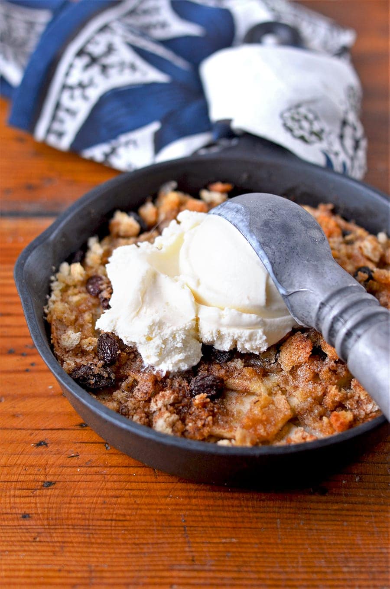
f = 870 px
The straight-line distance between the dark raisin located at (93, 376) and the skillet handle located at (248, 147) is 164 millimetres.
From the viewpoint of this photo, the scoop of ice cream located at (193, 294) is 350 millimetres away.
The depth of the surface at (170, 64) minus the depth of the surface at (71, 298) comes out to 116 millimetres.
Of the pair the skillet handle located at (248, 147) and the dark raisin located at (93, 376), the one farther out is the skillet handle.
A straight line from the scoop of ice cream located at (193, 294) to the surface at (170, 64) would be 191 millimetres long.
